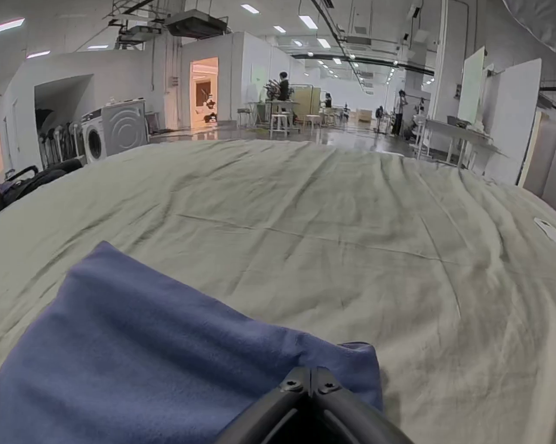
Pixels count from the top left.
nearest pick (the spot at pixel column 480, row 88, the spot at pixel column 383, row 224) ... the spot at pixel column 383, row 224
nearest pick (the spot at pixel column 357, row 300, the spot at pixel column 261, row 84) ... the spot at pixel column 357, row 300
nearest pick (the spot at pixel column 499, row 367, the spot at pixel column 485, row 262) ... the spot at pixel column 499, row 367
Euclidean the spot at pixel column 357, row 300–the spot at pixel column 499, row 367 ... 134 mm
the spot at pixel column 206, row 214 depth estimate ... 328 mm
